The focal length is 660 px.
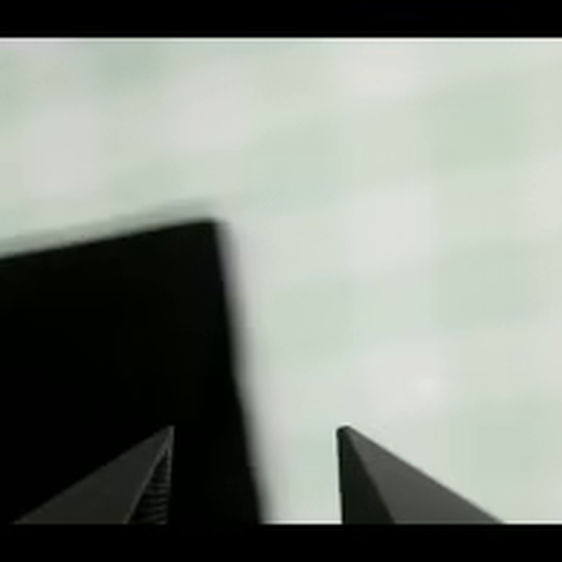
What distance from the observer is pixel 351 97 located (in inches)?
12.68

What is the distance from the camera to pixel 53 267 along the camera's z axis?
336 mm

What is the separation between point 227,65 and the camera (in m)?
0.333

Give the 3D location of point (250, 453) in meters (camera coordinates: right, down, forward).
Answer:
(-0.016, 0.089, 0.336)

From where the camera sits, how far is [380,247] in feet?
1.065

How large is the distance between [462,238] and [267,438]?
0.459ft

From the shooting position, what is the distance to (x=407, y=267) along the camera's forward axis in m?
0.323

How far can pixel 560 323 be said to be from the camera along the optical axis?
0.312 meters

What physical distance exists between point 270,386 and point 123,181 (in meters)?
0.132

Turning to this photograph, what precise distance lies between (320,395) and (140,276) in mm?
109

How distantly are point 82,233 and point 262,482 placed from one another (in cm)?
16.2

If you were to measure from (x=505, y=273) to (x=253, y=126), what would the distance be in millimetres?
140

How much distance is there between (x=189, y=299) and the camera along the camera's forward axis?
32.9 cm

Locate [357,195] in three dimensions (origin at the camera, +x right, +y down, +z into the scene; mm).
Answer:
(37, -41, 325)

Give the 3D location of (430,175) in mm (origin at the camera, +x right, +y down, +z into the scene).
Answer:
(70, -49, 318)

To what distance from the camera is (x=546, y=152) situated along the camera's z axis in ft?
1.008

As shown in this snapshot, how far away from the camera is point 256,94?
331 mm

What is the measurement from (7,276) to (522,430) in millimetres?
268
